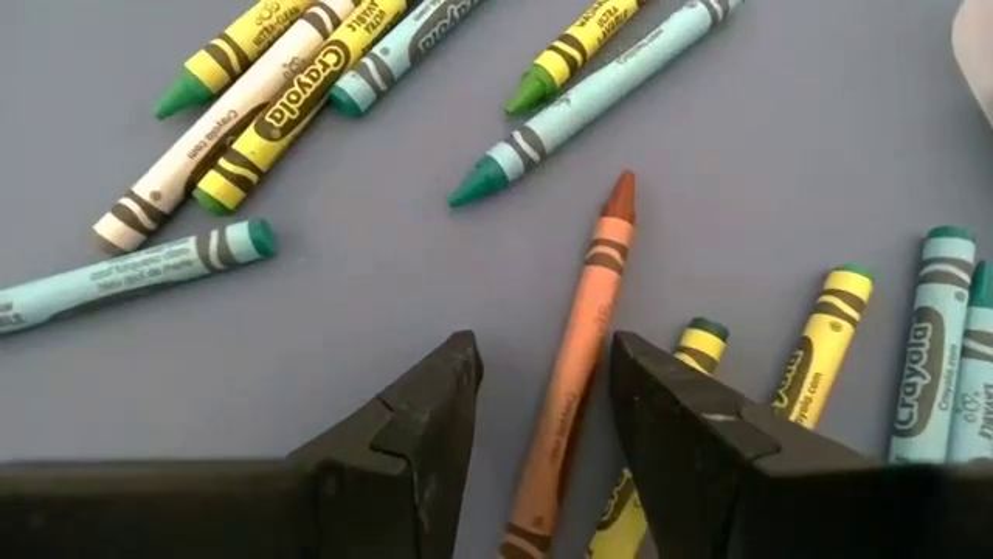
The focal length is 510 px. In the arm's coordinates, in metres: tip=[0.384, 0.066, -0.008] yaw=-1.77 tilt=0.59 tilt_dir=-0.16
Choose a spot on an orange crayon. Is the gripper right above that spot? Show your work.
Orange crayon: at (582, 365)
Going straight down, the gripper lands at: (545, 362)
Offset right in the picture ≈ 0.008 m
Offset up in the picture ≈ 0.000 m
Picture right, in the arm's axes = (cos(yaw), sin(yaw)) = (cos(-1.77), sin(-1.77)) = (-0.198, -0.980)
Picture up, in the arm's axes = (-sin(yaw), cos(yaw)) = (0.980, -0.198)
Move = offset right * picture right + offset up * picture up = 0.008 * (-0.198, -0.980) + 0.000 * (0.980, -0.198) = (-0.002, -0.008) m
New position = tip + move = (0.384, 0.066) + (-0.002, -0.008) = (0.382, 0.058) m
Length of the move = sqrt((-0.002)^2 + (-0.008)^2) = 0.008 m
Lined up (within 0.02 m)? 0.008 < 0.02, so yes
